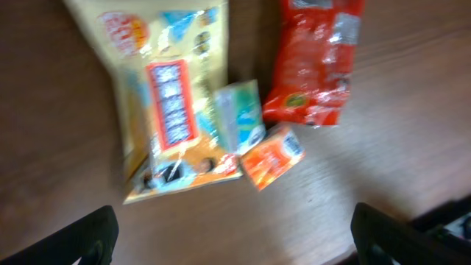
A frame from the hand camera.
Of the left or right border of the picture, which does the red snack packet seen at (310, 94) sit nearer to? right
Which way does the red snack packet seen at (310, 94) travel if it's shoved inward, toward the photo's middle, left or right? left
